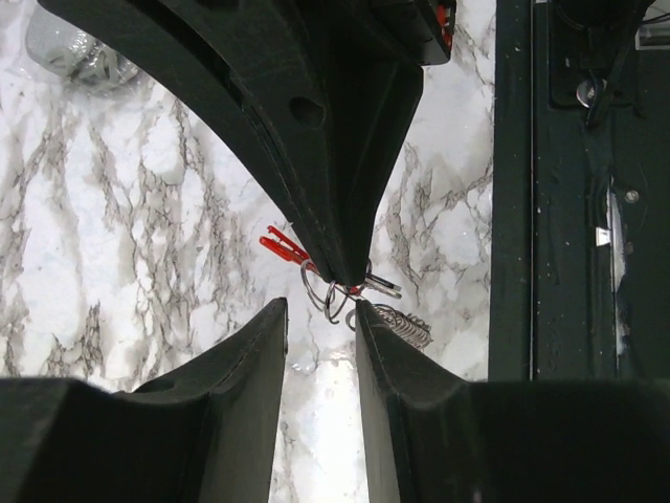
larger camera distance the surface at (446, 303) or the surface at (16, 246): The surface at (16, 246).
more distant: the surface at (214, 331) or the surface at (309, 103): The surface at (214, 331).
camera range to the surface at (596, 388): 33 mm.
